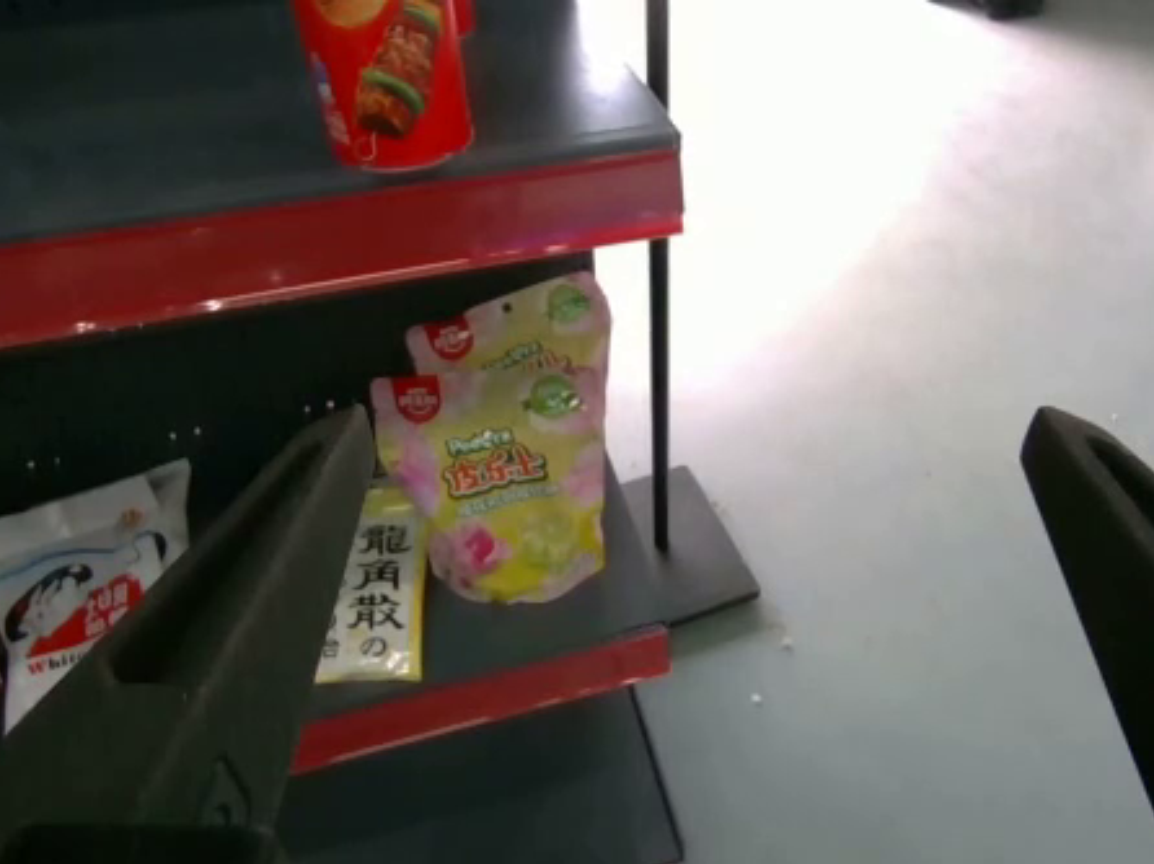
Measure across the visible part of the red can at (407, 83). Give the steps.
Real size: about 5.9 cm
Edges: (323, 86), (463, 82)
Size in the image = sqrt((463 - 323)^2 + (86 - 82)^2) = 140 px
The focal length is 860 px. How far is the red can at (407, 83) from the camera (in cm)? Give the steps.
Distance = focal length * real size / size in the image = 860 * 5.9 / 140 = 36.2 cm
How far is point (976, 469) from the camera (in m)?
1.568
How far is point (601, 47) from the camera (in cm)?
48.2
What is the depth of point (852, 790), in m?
1.150
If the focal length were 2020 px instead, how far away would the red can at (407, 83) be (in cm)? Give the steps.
Distance = focal length * real size / size in the image = 2020 * 5.9 / 140 = 85.1 cm
